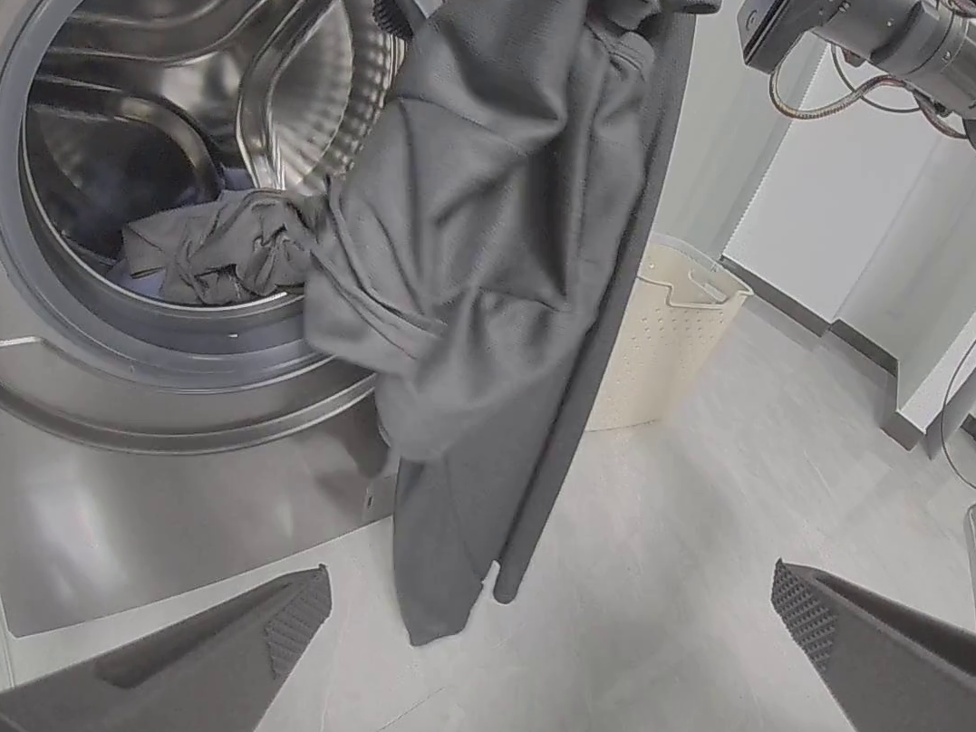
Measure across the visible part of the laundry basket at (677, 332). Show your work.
Physical size: about 40.2 cm
Edge pixels: (647, 422), (703, 256)
Size in the image = sqrt((703 - 647)^2 + (422 - 256)^2) = 175 px
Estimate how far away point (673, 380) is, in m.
0.99
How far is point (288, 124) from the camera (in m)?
0.50
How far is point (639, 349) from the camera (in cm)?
83.5
